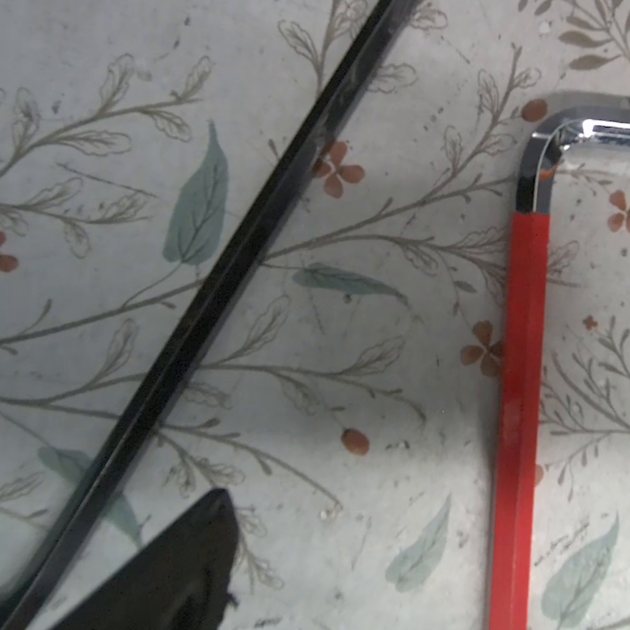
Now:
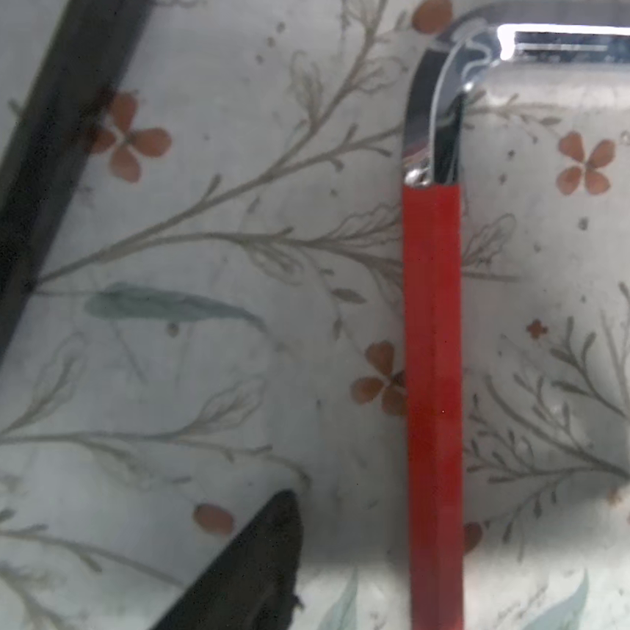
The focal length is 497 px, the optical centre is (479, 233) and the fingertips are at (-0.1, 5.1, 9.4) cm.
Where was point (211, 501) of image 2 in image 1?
[355, 427]
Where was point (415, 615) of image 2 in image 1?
[492, 535]
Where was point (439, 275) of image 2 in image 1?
[534, 277]
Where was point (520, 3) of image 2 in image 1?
[592, 107]
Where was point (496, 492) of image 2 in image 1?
[555, 442]
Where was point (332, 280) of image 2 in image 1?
[456, 274]
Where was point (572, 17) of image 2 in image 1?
[625, 119]
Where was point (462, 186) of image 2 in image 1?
[550, 219]
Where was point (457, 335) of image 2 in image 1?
[541, 321]
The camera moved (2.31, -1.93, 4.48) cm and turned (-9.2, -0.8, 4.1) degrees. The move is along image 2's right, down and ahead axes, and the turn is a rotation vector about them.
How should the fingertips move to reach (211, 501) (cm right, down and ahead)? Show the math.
In image 1: (355, 427)
Lens distortion: small
Without the rotation = (355, 427) rotated by (9.2, 0.8, -4.1) degrees = (379, 347)
Shift in x = 379 − 211 = 168 px
Pixels from centre = 379 − 479 = -100 px
Depth = (focal length × move right − pixels from centre × move ahead) ÷ shift = (497 × 2.31 − (-100) × 4.48) ÷ 168 = (1148.07 − (-448)) ÷ 168 = 1596.07 ÷ 168 = 9.5 cm
Right of the camera ≈ -5.1 cm
Down from the camera ≈ 4.8 cm
Offset = (right, down, depth) − fingertips = (-5.1, 4.8, 9.5) − (-0.1, 5.1, 9.4) = (-5.0, -0.3, 0.1) cm
If I closed now, would that point be between the fingertips? no
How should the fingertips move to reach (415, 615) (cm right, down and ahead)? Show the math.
In image 1: (492, 535)
Lens distortion: small
Without the rotation = (492, 535) rotated by (9.2, 0.8, -4.1) degrees = (515, 433)
Shift in y = 433 − 615 = -182 px
Pixels from centre = 433 − 233 = 200 px
Depth = (focal length × move down − pixels from centre × move ahead) ÷ shift = (497 × (-1.93) − 200 × 4.48) ÷ (-182) = (-959.21 − 896) ÷ (-182) = -1855.21 ÷ (-182) = 10.2 cm
Right of the camera ≈ -1.3 cm
Down from the camera ≈ 7.4 cm
Offset = (right, down, depth) − fingertips = (-1.3, 7.4, 10.2) − (-0.1, 5.1, 9.4) = (-1.2, 2.3, 0.8) cm
If I closed now, would that point be between the fingertips? no
